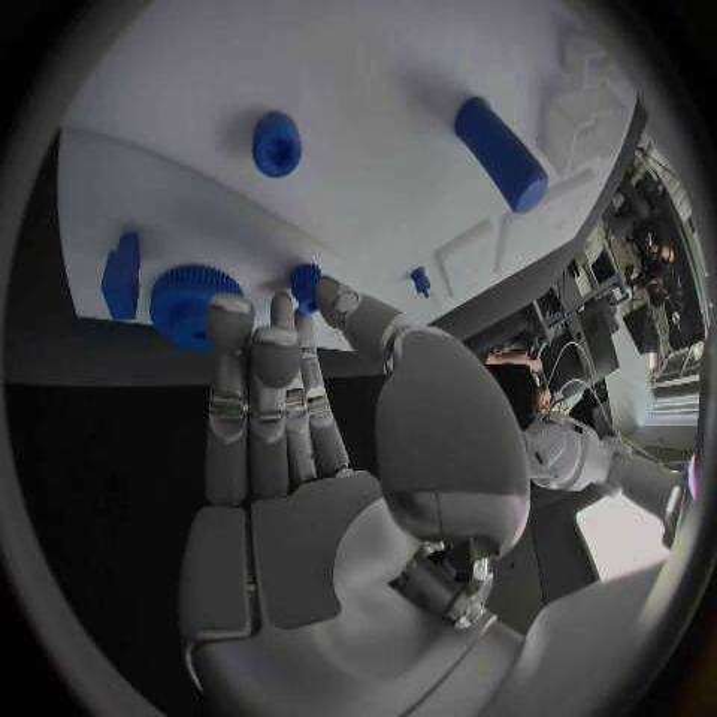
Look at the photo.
In three-dimensional space, how far apart are the spot at pixel <251, 236> and the peg seen at <280, 142>, in mm?
Just about 59 millimeters.
the camera and the spot at pixel <444, 296> more than 100 millimeters apart?
yes
